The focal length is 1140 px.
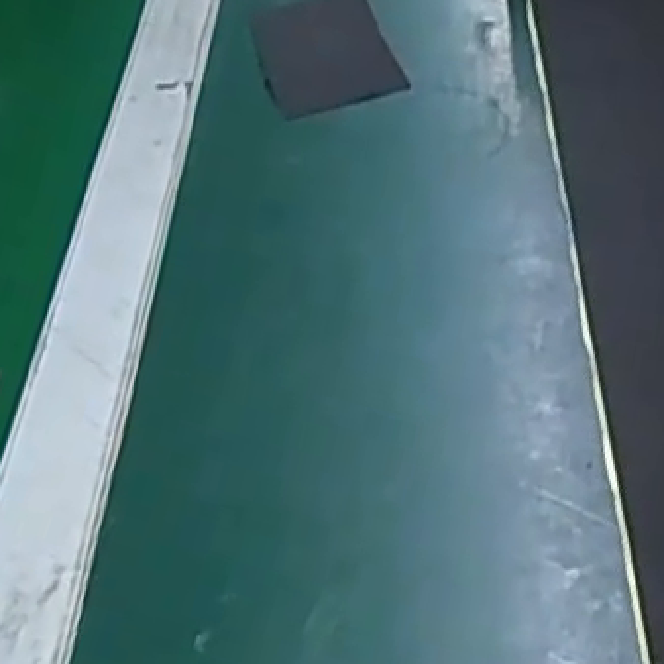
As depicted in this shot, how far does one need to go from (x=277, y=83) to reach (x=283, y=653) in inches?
11.35

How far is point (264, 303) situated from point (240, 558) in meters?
0.112

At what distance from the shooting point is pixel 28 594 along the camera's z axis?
0.371m

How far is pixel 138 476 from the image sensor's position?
39.5cm

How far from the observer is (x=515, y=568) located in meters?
0.351

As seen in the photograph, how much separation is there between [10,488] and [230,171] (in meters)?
0.167

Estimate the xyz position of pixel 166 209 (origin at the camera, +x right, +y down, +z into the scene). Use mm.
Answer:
(-70, -53, 487)

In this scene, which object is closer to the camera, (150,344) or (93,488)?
(93,488)

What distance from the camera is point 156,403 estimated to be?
416 millimetres

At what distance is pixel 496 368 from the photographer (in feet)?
1.333

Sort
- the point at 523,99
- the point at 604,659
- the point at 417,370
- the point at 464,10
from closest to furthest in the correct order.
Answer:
the point at 604,659 < the point at 417,370 < the point at 523,99 < the point at 464,10

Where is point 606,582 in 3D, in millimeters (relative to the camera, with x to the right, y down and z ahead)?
(82, 75, 341)

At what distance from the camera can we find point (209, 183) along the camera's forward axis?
492 mm

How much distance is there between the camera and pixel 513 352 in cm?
40.9

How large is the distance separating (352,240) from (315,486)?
0.122m

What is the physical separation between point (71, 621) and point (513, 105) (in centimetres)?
28.7

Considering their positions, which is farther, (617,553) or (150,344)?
(150,344)

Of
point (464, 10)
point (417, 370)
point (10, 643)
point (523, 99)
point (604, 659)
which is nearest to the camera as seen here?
point (604, 659)

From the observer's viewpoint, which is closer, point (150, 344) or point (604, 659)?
point (604, 659)

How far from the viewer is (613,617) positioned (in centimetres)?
33.3

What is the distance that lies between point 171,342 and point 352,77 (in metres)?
0.173

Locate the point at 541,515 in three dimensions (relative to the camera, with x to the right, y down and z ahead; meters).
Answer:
(0.067, 0.058, 0.362)

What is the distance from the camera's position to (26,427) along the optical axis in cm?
41.9
